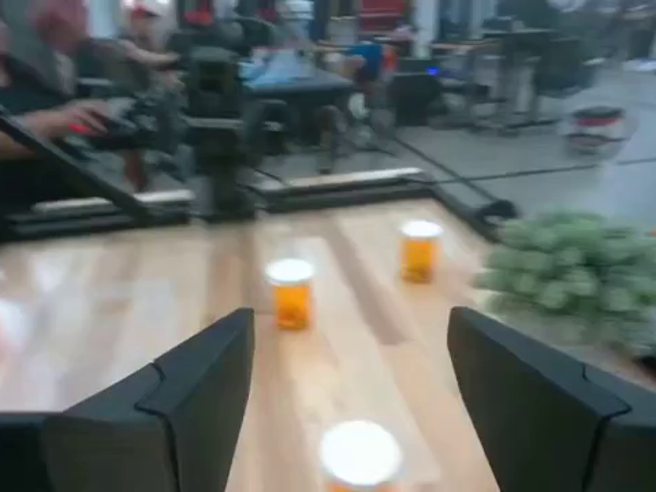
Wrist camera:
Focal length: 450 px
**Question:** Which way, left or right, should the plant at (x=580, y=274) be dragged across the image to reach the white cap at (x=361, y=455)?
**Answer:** Left.

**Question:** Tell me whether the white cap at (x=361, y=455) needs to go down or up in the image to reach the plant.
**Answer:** Up.

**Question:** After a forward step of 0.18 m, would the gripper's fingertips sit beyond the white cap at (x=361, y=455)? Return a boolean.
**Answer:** True

